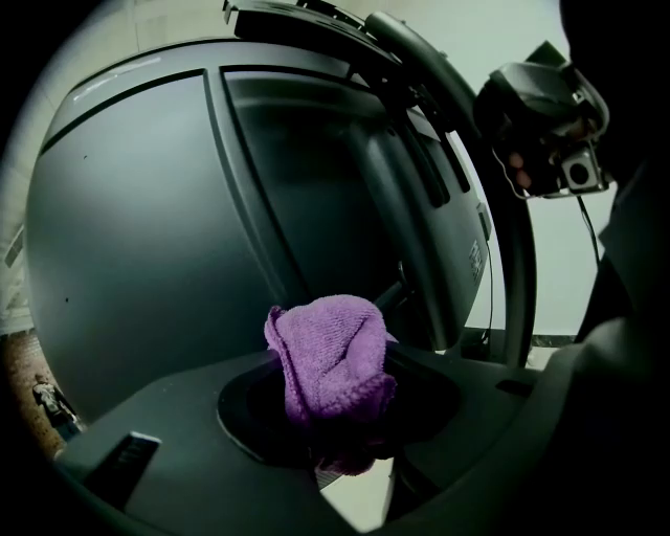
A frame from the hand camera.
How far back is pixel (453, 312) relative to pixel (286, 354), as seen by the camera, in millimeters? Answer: 105
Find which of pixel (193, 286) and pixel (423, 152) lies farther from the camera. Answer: pixel (423, 152)
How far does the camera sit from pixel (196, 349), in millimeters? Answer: 78
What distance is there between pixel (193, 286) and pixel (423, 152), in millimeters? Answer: 274
